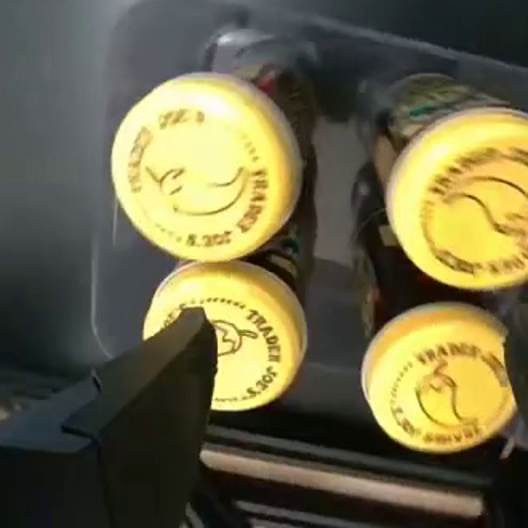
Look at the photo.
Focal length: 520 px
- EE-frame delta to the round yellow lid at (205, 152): left 3.7 cm, up 3.2 cm, forward 3.6 cm
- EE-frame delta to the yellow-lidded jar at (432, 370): right 2.6 cm, down 3.4 cm, forward 3.8 cm
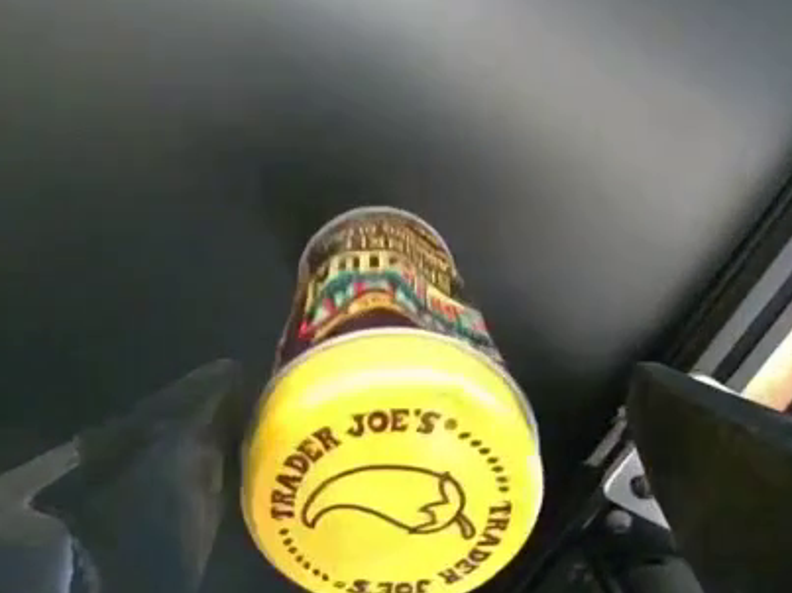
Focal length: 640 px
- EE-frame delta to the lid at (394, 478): left 0.9 cm, down 0.6 cm, back 1.6 cm
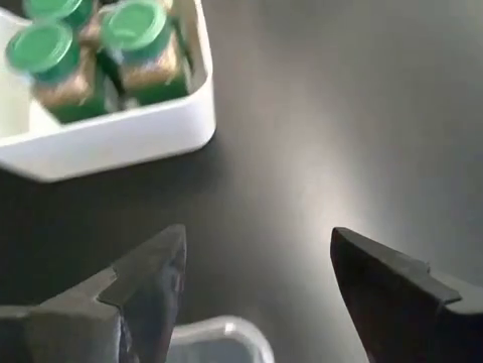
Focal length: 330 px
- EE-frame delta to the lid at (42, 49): left 13.3 cm, up 6.3 cm, forward 13.3 cm
